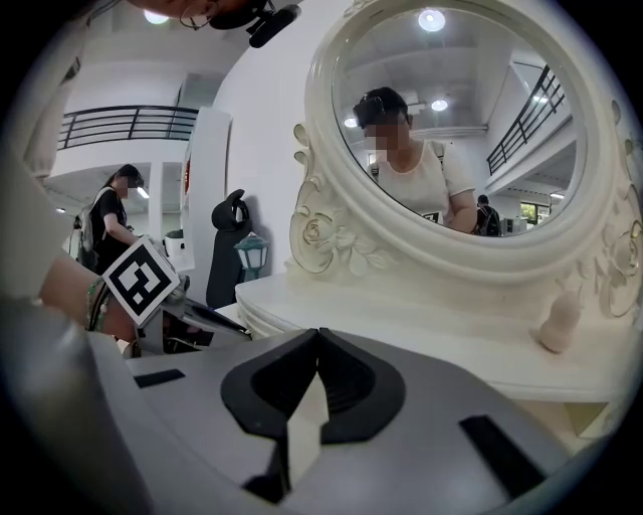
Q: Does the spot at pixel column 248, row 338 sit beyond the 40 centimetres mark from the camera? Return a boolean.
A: false
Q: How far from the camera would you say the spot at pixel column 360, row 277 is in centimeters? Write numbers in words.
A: twenty-four centimetres
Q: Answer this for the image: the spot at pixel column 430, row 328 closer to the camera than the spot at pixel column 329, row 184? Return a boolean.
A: true
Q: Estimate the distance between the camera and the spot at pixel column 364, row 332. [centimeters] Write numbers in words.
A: fourteen centimetres
